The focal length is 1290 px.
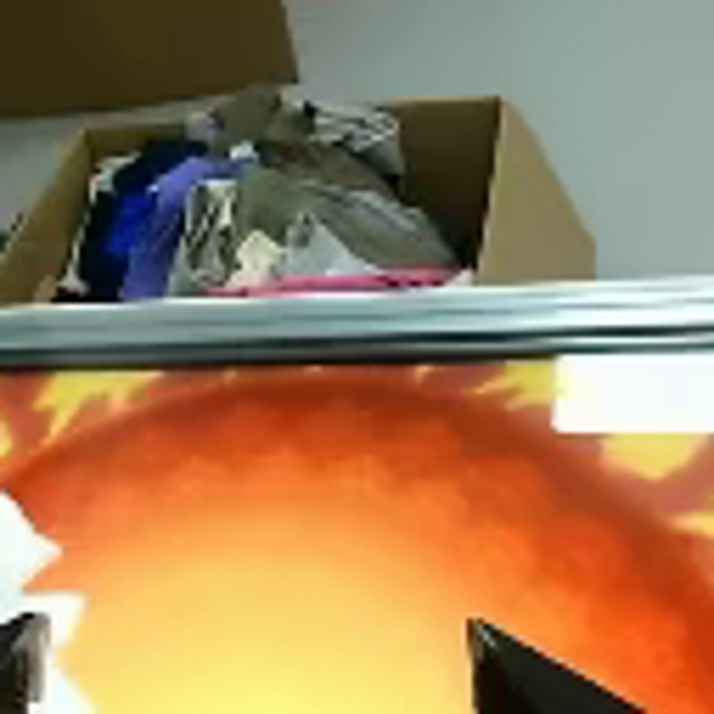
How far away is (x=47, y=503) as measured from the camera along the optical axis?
3.243ft

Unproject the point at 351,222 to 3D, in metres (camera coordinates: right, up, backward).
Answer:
(-0.009, 0.178, -1.758)

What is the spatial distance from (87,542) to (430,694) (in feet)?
0.99

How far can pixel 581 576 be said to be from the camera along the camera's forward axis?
85.3cm

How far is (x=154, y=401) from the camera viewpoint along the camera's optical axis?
1082mm

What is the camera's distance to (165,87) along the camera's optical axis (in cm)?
244.0

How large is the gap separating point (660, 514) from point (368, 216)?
94.4 cm

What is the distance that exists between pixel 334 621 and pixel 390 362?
29.6cm

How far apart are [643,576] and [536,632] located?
83mm

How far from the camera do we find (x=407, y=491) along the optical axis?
3.102 feet

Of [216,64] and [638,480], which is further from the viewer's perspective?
[216,64]

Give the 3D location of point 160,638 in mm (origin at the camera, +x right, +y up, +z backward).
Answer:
(-133, -190, -855)

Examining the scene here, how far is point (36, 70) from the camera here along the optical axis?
245.1 centimetres

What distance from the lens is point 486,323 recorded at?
1.10 m

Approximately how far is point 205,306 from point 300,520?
305mm

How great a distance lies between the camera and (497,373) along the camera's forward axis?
104.7 centimetres

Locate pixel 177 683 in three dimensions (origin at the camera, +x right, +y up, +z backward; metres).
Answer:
(-0.117, -0.213, -0.820)

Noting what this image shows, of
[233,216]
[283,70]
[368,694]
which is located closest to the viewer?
[368,694]

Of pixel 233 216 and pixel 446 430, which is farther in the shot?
pixel 233 216

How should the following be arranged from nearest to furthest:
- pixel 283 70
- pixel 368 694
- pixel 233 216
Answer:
pixel 368 694
pixel 233 216
pixel 283 70

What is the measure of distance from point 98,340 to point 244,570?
0.34m

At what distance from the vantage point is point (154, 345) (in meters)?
1.14
